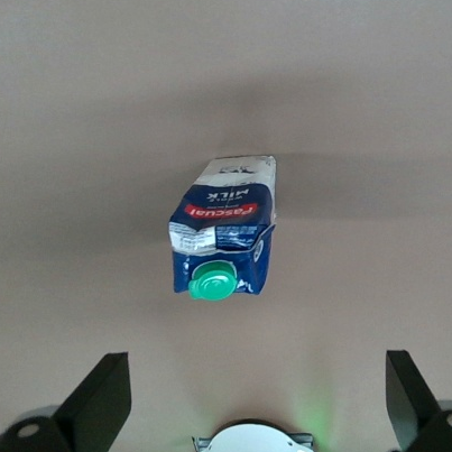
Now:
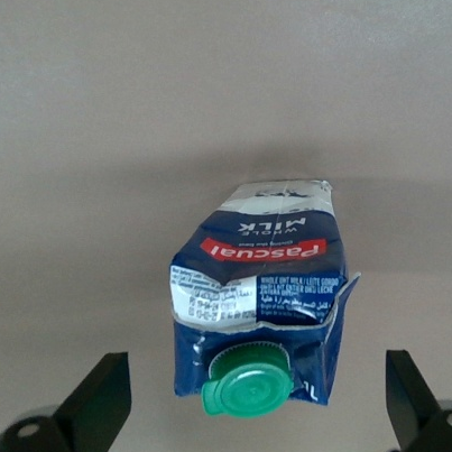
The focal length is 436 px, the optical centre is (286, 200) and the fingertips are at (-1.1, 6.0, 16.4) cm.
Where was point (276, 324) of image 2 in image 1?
[226, 250]
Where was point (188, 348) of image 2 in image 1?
[180, 264]
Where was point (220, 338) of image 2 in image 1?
[197, 258]
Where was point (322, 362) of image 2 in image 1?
[253, 270]
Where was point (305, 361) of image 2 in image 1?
[243, 270]
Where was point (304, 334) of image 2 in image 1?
[241, 255]
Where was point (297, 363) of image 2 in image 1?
[239, 271]
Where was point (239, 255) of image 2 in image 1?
[207, 214]
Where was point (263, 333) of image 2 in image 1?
[219, 255]
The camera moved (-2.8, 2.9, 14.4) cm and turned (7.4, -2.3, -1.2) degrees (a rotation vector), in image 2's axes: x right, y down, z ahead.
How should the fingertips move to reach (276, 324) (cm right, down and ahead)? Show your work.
Same point in image 1: (226, 250)
Lens distortion: small
With the camera's turn undone = (226, 250) rotated by (-7.4, 2.3, 1.2) degrees = (241, 307)
Shift in x = 241 - 276 = -35 px
Pixels from centre = 241 - 286 = -45 px
Depth = (focal length · move right - pixels from centre · move ahead) / shift = (436 · (-2.8) - (-45) · 14.4) / (-35) = (-1220.8 - (-648)) / (-35) = -572.8 / (-35) = 16.4 cm
Right of the camera = (x - centre x) · depth / focal length = (276 - 286) · 16.4 / 436 = -0.4 cm
Down from the camera = (y - centre y) · depth / focal length = (324 - 200) · 16.4 / 436 = 4.7 cm
Offset = (right, down, depth) - fingertips = (-0.4, 4.7, 16.4) - (-1.1, 6.0, 16.4) = (0.7, -1.3, 0.0) cm
Would closing now pinch that exact spot? maybe
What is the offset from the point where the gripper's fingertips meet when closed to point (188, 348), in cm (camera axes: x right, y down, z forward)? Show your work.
Same point in image 1: (180, 264)
Lens distortion: small
With the camera's turn undone = (180, 264) rotated by (-7.4, 2.3, 1.2) degrees = (194, 320)
Shift in y = 320 - 348 = -28 px
Pixels from centre = 320 - 200 = 120 px
Depth = (focal length · move down - pixels from centre · move ahead) / shift = (436 · 2.9 - 120 · 14.4) / (-28) = (1264.4 - 1728) / (-28) = -463.6 / (-28) = 16.6 cm
Right of the camera = (x - centre x) · depth / focal length = (188 - 286) · 16.6 / 436 = -3.7 cm
Down from the camera = (y - centre y) · depth / focal length = (348 - 200) · 16.6 / 436 = 5.6 cm
Offset = (right, down, depth) - fingertips = (-3.7, 5.6, 16.6) - (-1.1, 6.0, 16.4) = (-2.6, -0.4, 0.2) cm
Would closing now pinch that exact spot? maybe
